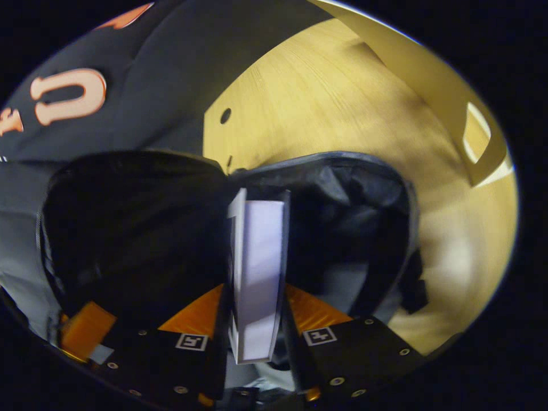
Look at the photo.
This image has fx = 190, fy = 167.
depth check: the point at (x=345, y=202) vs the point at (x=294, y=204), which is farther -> the point at (x=294, y=204)
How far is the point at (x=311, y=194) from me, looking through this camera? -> ~0.21 m
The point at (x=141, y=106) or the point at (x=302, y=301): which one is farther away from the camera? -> the point at (x=141, y=106)
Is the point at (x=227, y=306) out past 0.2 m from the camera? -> no
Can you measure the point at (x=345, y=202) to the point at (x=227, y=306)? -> ~0.16 m
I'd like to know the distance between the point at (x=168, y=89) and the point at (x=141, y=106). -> ~0.12 m
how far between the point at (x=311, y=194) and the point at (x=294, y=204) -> ~0.03 m
